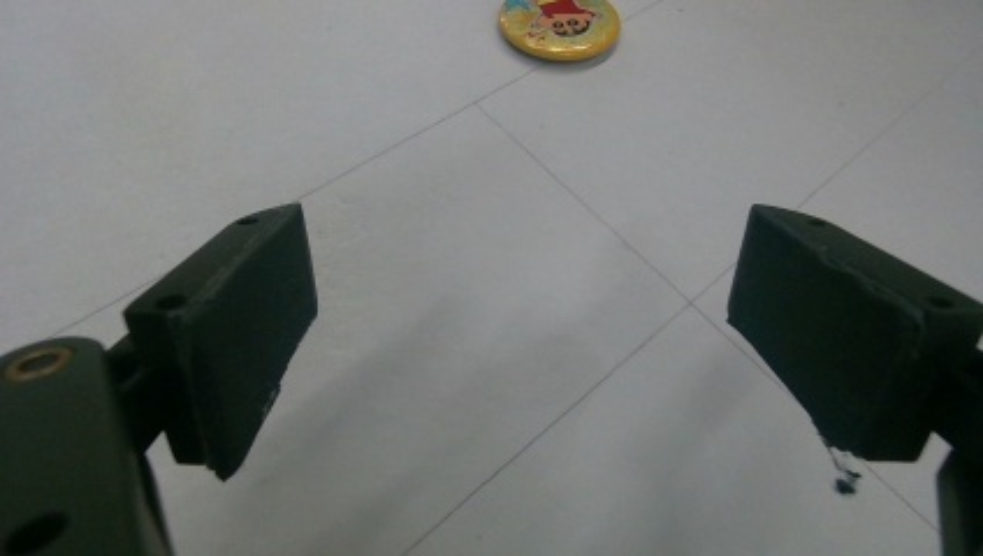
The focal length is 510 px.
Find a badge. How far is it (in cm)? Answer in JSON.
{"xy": [559, 26], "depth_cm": 17.6}
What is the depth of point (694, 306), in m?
0.13
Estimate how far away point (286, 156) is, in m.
0.15
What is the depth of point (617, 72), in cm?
17.4
